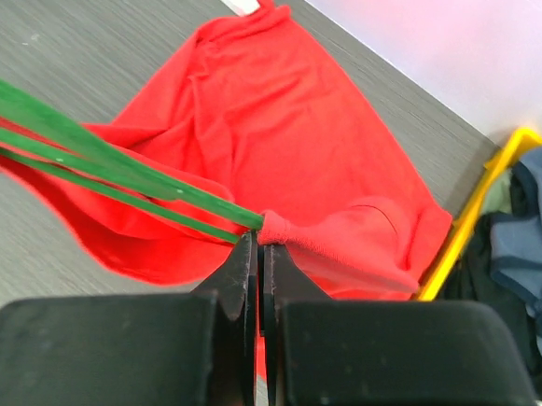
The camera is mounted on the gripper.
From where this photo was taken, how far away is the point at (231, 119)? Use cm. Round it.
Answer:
53
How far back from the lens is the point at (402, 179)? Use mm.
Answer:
549
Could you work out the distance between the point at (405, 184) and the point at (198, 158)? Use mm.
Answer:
306
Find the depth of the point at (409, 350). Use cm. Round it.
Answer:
3
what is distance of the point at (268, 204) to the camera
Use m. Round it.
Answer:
0.50
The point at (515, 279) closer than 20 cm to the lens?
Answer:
no
